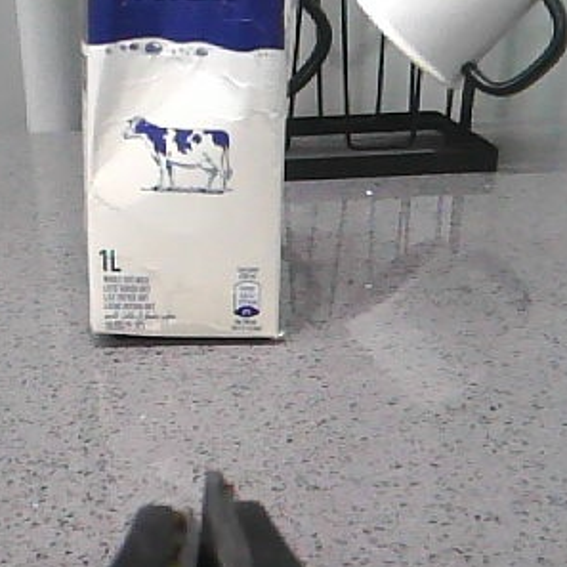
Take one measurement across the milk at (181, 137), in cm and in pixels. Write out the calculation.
Actual span: about 7.1 cm
Endpoints: (84, 137), (283, 137)
Span in pixels = 283 - 84 = 199 px
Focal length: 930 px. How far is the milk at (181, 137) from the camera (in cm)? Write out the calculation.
Depth = focal length * actual span / span in pixels = 930 * 7.1 / 199 = 33.2 cm
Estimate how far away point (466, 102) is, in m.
0.64
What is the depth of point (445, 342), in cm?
36.5
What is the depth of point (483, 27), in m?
0.54
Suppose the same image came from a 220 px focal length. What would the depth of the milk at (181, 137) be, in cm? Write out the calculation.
Depth = focal length * actual span / span in pixels = 220 * 7.1 / 199 = 7.8 cm
